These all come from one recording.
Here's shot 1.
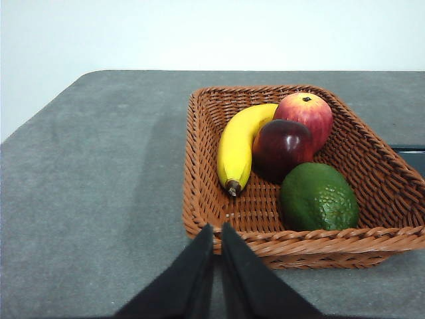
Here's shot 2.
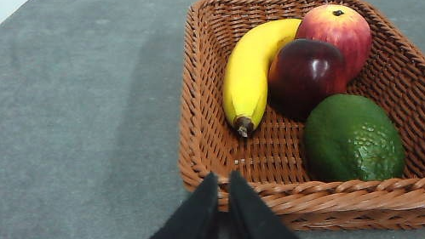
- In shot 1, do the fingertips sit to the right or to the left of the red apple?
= left
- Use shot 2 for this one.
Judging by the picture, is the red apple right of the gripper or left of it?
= right
